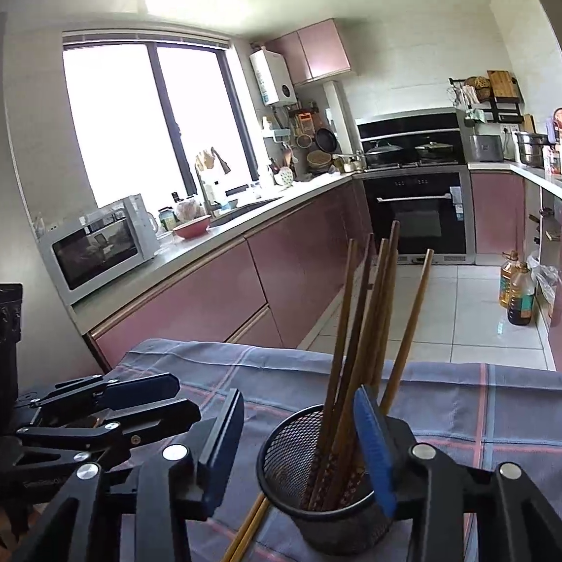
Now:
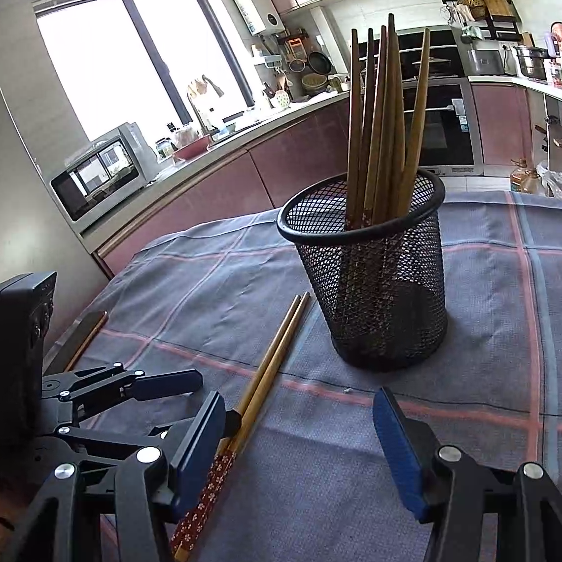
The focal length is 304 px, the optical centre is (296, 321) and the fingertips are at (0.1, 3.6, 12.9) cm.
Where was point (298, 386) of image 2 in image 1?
[267, 555]
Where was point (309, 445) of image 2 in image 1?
out of view
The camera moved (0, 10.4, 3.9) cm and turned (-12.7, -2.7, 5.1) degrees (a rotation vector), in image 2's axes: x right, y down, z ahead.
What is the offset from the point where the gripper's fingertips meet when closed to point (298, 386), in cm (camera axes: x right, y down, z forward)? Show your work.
In image 1: (267, 555)
Lens distortion: too large to triangulate
Depth by eye ≈ 19.2 cm
Right of the camera = (x - centre x) × depth / focal length = (298 - 296) × 19.2 / 304 = 0.1 cm
Down from the camera = (y - centre y) × depth / focal length = (386 - 321) × 19.2 / 304 = 4.1 cm
Offset = (right, down, depth) - fingertips = (0.1, 4.1, 19.2) - (0.1, 3.6, 12.9) = (0.0, 0.5, 6.3) cm
Between the fingers? no
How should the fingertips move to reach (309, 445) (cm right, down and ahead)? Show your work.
In image 1: out of view, so can't triangulate
Depth by eye ≈ 15.8 cm
Right of the camera ≈ 0.7 cm
Down from the camera ≈ 6.9 cm
Offset = (right, down, depth) - fingertips = (0.7, 6.9, 15.8) - (0.1, 3.6, 12.9) = (0.6, 3.3, 2.9) cm
Between the fingers? no
